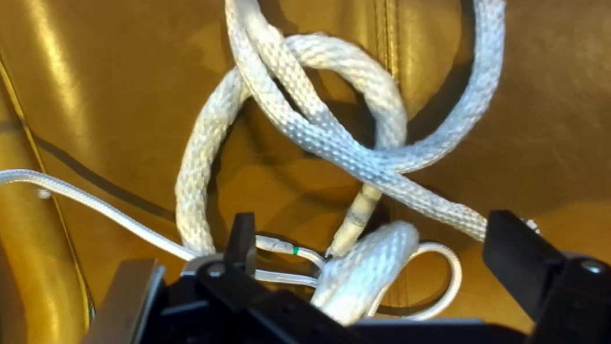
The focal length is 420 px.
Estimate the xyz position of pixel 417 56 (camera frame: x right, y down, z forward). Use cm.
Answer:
(6.1, -6.3, 23.5)

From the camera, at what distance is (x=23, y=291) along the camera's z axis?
0.28 m

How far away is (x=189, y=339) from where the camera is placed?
10.8 cm

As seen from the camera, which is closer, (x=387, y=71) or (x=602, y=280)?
(x=602, y=280)

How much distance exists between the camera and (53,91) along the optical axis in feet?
0.81

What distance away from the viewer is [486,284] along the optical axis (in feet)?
0.91

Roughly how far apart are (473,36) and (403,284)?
15.7 cm

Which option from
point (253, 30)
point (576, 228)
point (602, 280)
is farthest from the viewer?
point (576, 228)

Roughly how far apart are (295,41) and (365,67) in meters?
0.04

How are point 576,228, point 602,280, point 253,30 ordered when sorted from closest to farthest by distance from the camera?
point 602,280 → point 253,30 → point 576,228

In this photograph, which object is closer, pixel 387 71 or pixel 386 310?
pixel 387 71

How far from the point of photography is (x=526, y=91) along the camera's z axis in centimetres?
23.8

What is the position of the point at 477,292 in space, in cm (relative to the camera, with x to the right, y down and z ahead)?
(11.3, 8.0, 28.0)

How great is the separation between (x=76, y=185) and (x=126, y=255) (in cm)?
5.6

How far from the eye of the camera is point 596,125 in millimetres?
242

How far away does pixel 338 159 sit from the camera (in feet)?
0.74

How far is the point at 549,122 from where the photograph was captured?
24.3cm

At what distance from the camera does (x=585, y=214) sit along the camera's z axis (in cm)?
25.9

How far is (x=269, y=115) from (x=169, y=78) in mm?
65

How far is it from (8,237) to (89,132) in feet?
0.31

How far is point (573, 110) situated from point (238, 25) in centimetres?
18.9

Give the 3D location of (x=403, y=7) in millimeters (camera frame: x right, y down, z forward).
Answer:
(51, -87, 226)

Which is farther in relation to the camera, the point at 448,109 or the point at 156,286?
the point at 448,109
